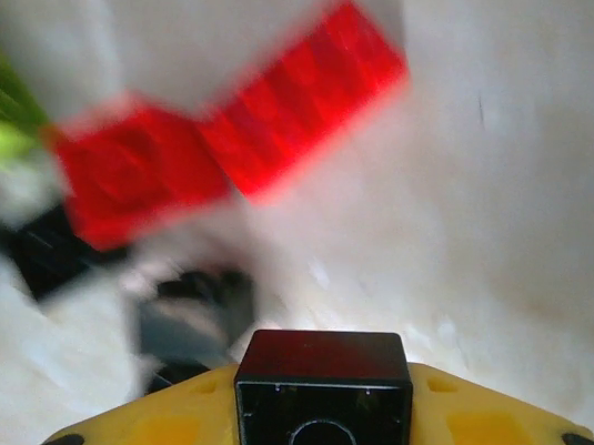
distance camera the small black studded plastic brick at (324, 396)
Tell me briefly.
About 70 mm from the camera.
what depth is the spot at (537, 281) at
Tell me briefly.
Approximately 141 mm.
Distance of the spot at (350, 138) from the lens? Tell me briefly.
Estimated at 150 mm.
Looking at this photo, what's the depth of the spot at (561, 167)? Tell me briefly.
136 mm or so.
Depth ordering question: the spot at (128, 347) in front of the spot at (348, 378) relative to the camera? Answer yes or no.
No
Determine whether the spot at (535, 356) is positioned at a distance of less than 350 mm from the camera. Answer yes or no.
Yes
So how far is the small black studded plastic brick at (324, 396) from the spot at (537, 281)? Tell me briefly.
Somewhere around 104 mm.
